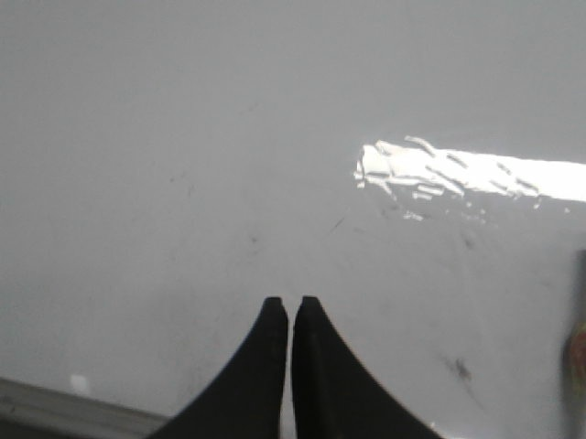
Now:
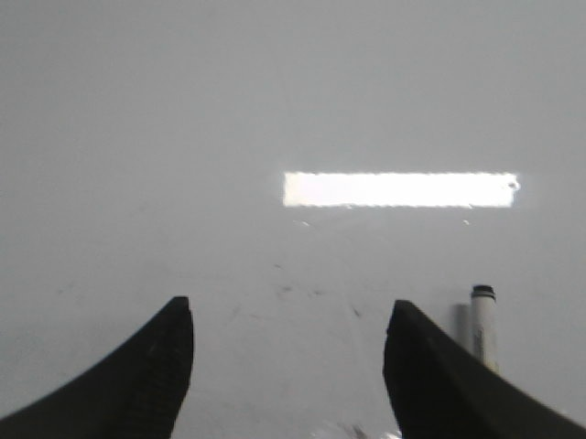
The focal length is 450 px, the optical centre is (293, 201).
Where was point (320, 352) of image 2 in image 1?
[424, 277]
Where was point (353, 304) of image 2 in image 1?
[465, 233]
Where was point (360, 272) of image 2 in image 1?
[476, 201]
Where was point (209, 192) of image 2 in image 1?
[317, 102]
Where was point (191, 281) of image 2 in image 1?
[292, 188]
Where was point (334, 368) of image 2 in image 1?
[438, 295]
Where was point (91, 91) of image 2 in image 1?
out of view
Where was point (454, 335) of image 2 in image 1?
[582, 281]
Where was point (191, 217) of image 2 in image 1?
[297, 125]
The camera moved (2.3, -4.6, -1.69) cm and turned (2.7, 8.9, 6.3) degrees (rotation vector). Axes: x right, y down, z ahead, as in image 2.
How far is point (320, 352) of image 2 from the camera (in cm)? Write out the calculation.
Match in image 1: (424, 277)
Lens distortion: small
Without the rotation = (424, 277) rotated by (-2.7, -8.9, -6.3) degrees = (360, 285)
Disparity in y = 285 − 352 = -67 px
Pixels from centre = 285 − 201 = 84 px
Depth = (focal length × move down − pixels from centre × move ahead) ÷ disparity = (450 × (-4.6) − 84 × (-1.69)) ÷ (-67) = (-2070 − (-141.96)) ÷ (-67) = -1928.04 ÷ (-67) = 28.8 cm
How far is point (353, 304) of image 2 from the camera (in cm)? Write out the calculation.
Match in image 1: (465, 233)
Lens distortion: small
Without the rotation = (465, 233) rotated by (-2.7, -8.9, -6.3) degrees = (393, 238)
Disparity in y = 238 − 304 = -66 px
Pixels from centre = 238 − 201 = 37 px
Depth = (focal length × move down − pixels from centre × move ahead) ÷ disparity = (450 × (-4.6) − 37 × (-1.69)) ÷ (-66) = (-2070 − (-62.53)) ÷ (-66) = -2007.47 ÷ (-66) = 30.4 cm
